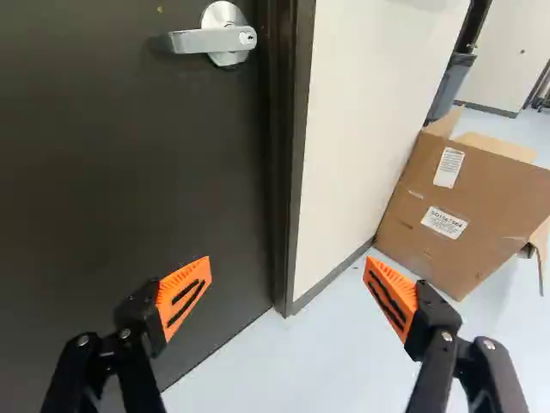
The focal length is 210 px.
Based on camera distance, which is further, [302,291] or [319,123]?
[302,291]

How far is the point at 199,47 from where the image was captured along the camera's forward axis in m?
0.254

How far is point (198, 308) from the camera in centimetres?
62.8

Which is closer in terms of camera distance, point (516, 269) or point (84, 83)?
point (84, 83)

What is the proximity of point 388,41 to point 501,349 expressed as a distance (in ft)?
1.913

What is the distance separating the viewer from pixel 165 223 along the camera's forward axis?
428mm

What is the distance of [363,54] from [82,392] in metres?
0.581

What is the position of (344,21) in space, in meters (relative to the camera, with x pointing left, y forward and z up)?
(-0.107, 0.349, 0.334)

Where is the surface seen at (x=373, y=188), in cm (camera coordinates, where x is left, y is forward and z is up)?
(-36.8, 82.7, 10.9)

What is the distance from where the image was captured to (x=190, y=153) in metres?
0.380

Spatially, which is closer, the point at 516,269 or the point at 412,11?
the point at 412,11

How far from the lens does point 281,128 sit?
1.349 feet

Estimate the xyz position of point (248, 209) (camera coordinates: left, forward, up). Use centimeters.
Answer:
(8.9, 54.5, 1.4)

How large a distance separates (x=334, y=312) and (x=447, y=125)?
1106 mm

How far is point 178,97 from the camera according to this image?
1.058ft

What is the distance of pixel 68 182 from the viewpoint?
0.297 metres

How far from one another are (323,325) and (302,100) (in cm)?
88.0

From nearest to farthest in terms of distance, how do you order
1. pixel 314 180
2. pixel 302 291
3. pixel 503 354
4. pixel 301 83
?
pixel 503 354
pixel 301 83
pixel 314 180
pixel 302 291

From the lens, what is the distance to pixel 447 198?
84.2 cm

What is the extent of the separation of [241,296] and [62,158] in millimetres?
615

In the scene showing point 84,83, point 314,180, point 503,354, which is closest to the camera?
point 503,354

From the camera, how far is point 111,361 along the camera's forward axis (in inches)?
3.94

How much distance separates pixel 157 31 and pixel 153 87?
0.069 meters
